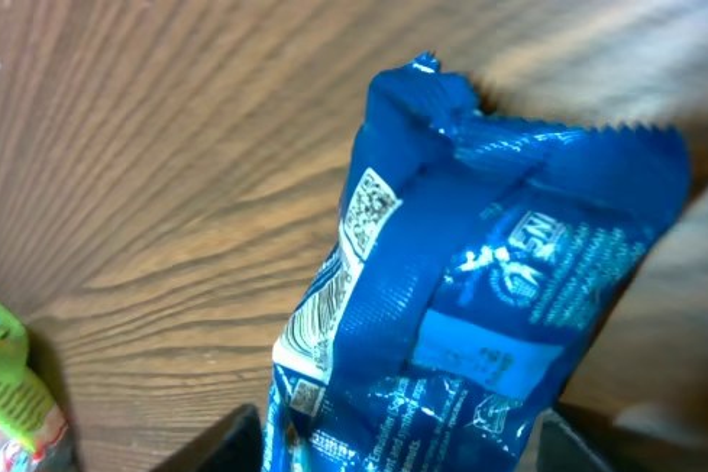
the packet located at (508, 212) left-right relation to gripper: Right.
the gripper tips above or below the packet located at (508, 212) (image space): Below.
